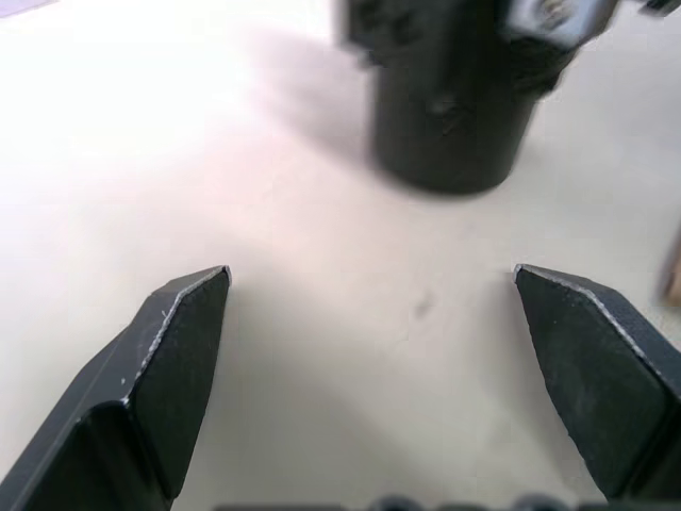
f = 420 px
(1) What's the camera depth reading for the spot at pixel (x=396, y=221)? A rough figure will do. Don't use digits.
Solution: thirteen centimetres
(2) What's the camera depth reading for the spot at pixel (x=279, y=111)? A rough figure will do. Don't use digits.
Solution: sixteen centimetres
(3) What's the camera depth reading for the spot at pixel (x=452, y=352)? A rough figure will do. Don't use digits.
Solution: ten centimetres
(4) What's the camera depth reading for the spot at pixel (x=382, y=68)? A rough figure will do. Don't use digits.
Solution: ten centimetres
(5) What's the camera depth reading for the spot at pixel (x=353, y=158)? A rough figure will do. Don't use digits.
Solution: fourteen centimetres
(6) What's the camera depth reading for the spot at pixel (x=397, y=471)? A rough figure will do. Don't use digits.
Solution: eight centimetres
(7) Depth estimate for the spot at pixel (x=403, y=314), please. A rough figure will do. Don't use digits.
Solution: eleven centimetres
